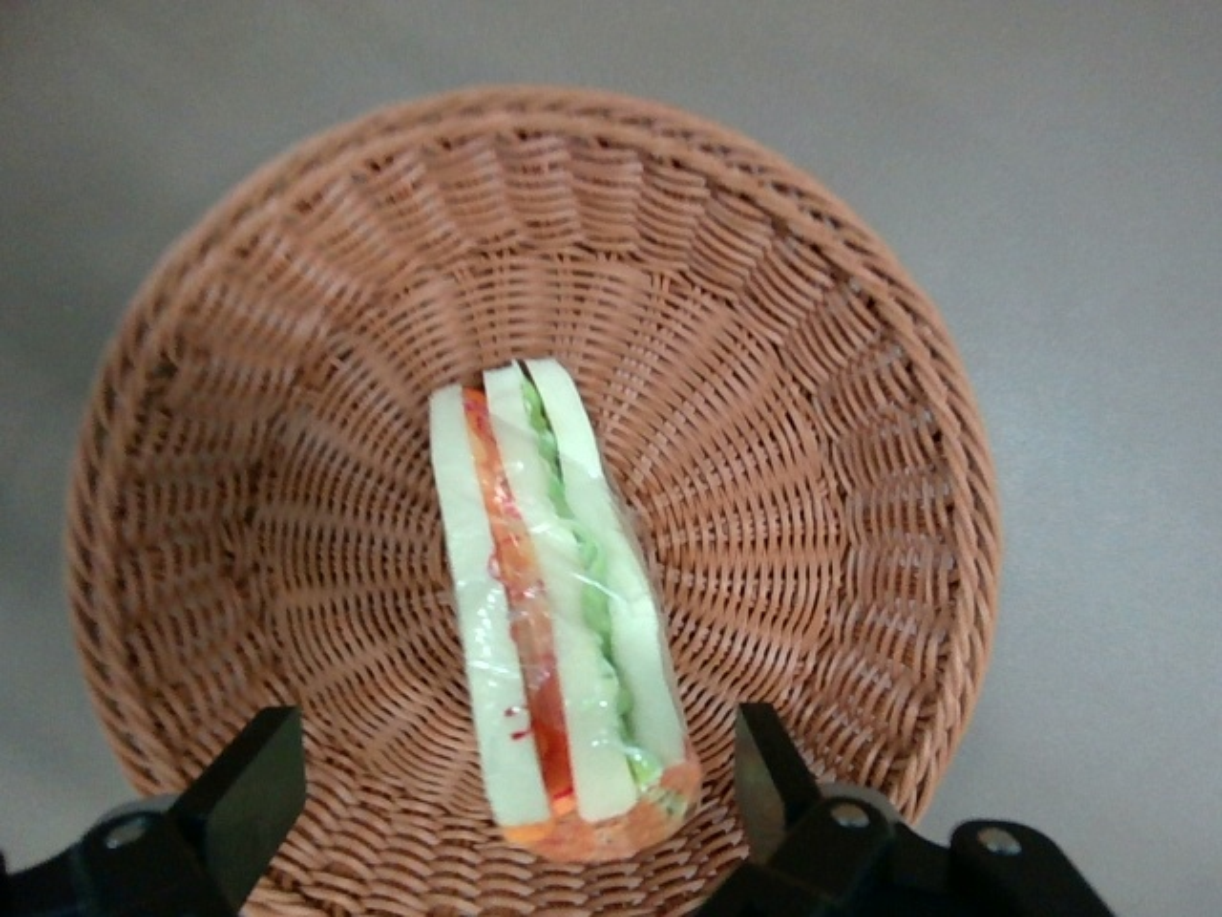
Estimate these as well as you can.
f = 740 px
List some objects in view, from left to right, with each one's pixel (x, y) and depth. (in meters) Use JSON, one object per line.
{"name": "wrapped sandwich", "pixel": [585, 747], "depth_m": 0.168}
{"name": "brown wicker basket", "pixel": [793, 432], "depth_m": 0.268}

